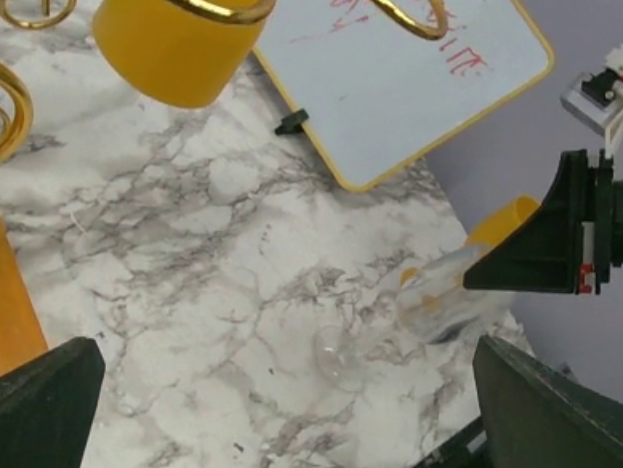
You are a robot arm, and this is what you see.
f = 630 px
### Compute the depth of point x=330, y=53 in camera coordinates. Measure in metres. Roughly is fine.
About 0.73 m

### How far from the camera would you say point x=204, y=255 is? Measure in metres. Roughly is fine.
About 0.56 m

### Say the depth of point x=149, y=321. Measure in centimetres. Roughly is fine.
About 49 cm

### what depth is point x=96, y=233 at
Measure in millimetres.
About 500 mm

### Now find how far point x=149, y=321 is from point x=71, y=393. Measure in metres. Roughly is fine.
About 0.37 m

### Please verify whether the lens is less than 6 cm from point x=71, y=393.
No

